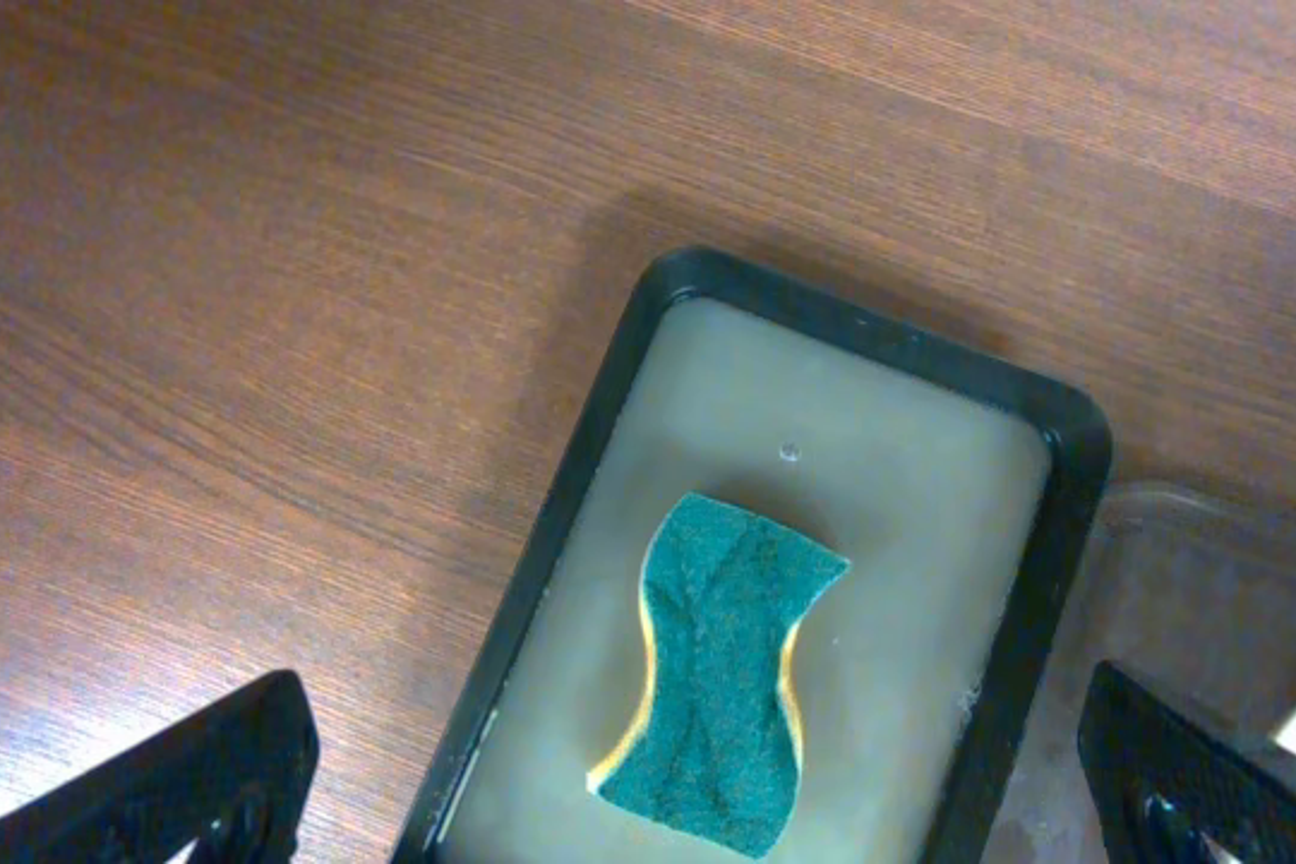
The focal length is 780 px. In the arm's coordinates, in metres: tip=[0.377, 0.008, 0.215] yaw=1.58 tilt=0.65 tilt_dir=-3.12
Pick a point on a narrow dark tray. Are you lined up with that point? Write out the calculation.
Narrow dark tray: pixel (687, 274)
Going straight down, the gripper lands at: (703, 627)
Gap right in the picture ≈ -0.008 m
Gap up in the picture ≈ 0.139 m
Picture right, in the arm's axes = (cos(yaw), sin(yaw)) = (cos(1.58), sin(1.58)) = (-0.009, 1.000)
Picture up, in the arm's axes = (-sin(yaw), cos(yaw)) = (-1.000, -0.009)
Move = gap right × picture right + gap up × picture up = -0.008 × (-0.009, 1.000) + 0.139 × (-1.000, -0.009) = (-0.139, -0.009) m
New position = tip + move = (0.377, 0.008) + (-0.139, -0.009) = (0.238, -0.001) m
Length of the move = √((-0.139)² + (-0.009)²) = 0.139 m
Lined up (within 0.02 m)? 0.139 ≥ 0.02, so no
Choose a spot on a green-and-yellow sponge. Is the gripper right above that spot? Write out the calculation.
Green-and-yellow sponge: pixel (704, 764)
Going straight down, the gripper lands at: (703, 627)
Gap right in the picture ≈ 0.001 m
Gap up in the picture ≈ -0.047 m
Picture right, in the arm's axes = (cos(yaw), sin(yaw)) = (cos(1.58), sin(1.58)) = (-0.009, 1.000)
Picture up, in the arm's axes = (-sin(yaw), cos(yaw)) = (-1.000, -0.009)
Move = gap right × picture right + gap up × picture up = 0.001 × (-0.009, 1.000) + (-0.047) × (-1.000, -0.009) = (0.047, 0.001) m
New position = tip + move = (0.377, 0.008) + (0.047, 0.001) = (0.424, 0.009) m
Length of the move = √(0.047² + 0.001²) = 0.047 m
Lined up (within 0.02 m)? 0.047 ≥ 0.02, so no
